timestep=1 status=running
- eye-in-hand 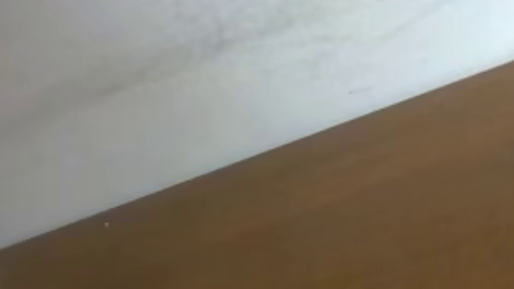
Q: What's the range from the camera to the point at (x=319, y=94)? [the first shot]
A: Around 63.2 centimetres
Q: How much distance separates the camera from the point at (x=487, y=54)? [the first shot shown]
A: Around 58.4 centimetres
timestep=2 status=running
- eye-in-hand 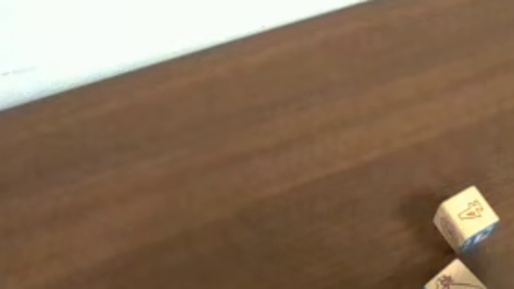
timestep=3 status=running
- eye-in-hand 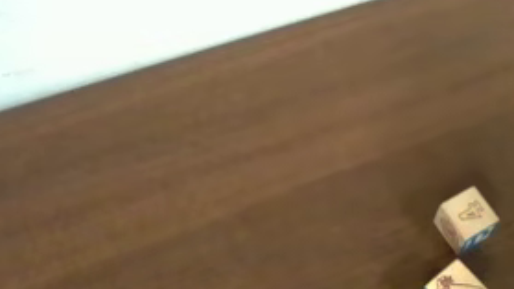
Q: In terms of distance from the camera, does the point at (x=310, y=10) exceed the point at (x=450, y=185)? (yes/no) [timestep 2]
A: Yes
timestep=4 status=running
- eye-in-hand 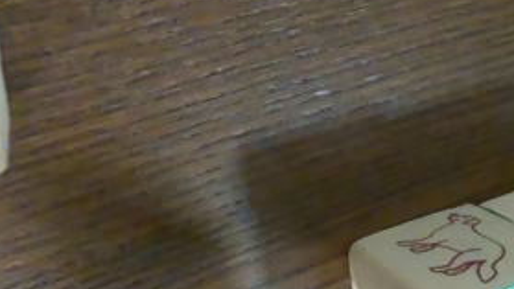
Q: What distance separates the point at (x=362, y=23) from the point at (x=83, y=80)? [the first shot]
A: Around 29.2 centimetres
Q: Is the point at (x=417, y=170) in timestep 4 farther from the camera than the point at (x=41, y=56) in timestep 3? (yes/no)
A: No
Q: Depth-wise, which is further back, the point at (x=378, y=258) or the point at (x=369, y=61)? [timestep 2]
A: The point at (x=369, y=61)
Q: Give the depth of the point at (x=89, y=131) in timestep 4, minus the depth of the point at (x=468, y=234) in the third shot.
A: -28.6 centimetres
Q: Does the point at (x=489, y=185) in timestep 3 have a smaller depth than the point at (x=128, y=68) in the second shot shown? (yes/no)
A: Yes
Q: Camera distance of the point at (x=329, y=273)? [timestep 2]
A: Around 40.6 centimetres
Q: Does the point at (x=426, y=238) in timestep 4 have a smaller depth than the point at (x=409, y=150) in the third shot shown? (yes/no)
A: Yes
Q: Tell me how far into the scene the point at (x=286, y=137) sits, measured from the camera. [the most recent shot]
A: Around 10.2 centimetres
